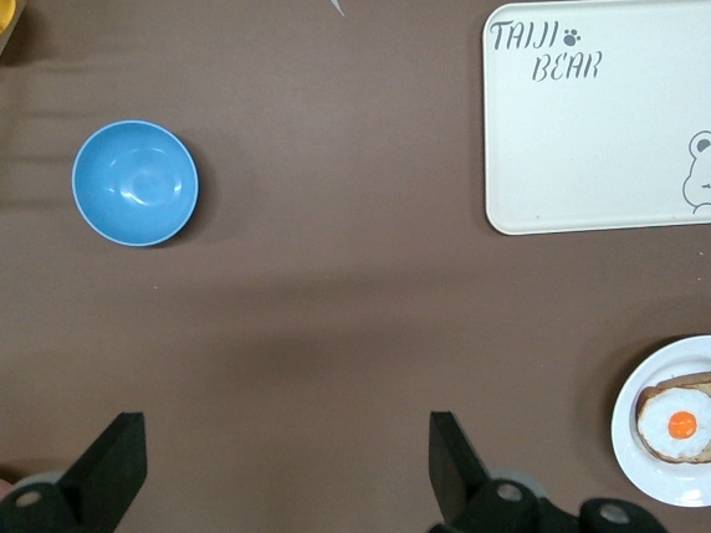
**What's the minimum gripper opening that fits around the blue bowl?
a) 133 mm
b) 269 mm
c) 1099 mm
d) 544 mm**
a

**please estimate depth for the blue bowl
a) 551 mm
b) 304 mm**
a

